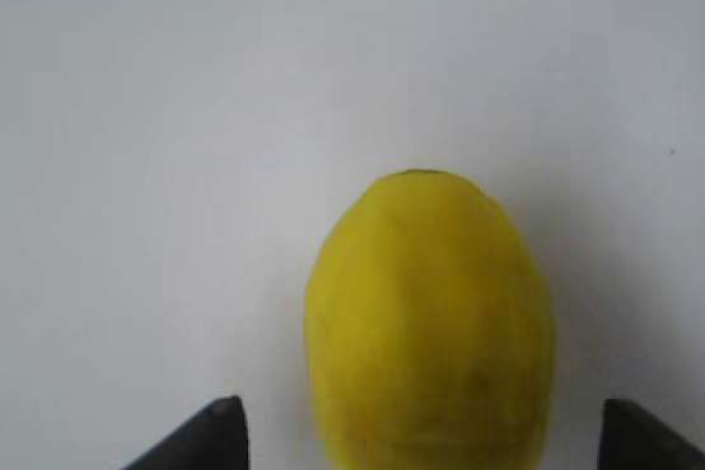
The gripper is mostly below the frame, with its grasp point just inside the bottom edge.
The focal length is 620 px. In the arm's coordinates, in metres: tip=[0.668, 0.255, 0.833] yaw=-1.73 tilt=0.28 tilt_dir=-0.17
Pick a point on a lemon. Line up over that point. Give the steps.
Lemon: pixel (430, 341)
Where the gripper would land: (420, 410)
Offset right in the picture ≈ 0.000 m
Offset up in the picture ≈ 0.023 m
Picture right, in the arm's axes = (cos(yaw), sin(yaw)) = (cos(-1.73), sin(-1.73)) = (-0.159, -0.987)
Picture up, in the arm's axes = (-sin(yaw), cos(yaw)) = (0.987, -0.159)
Move = offset right × picture right + offset up × picture up = 0.000 × (-0.159, -0.987) + 0.023 × (0.987, -0.159) = (0.023, -0.004) m
Goal = tip + move = (0.668, 0.255) + (0.023, -0.004) = (0.691, 0.251) m
Distance to move = √(0.023² + (-0.004)²) = 0.023 m
Lined up before moving (within 0.02 m)? 0.023 ≥ 0.02, so no
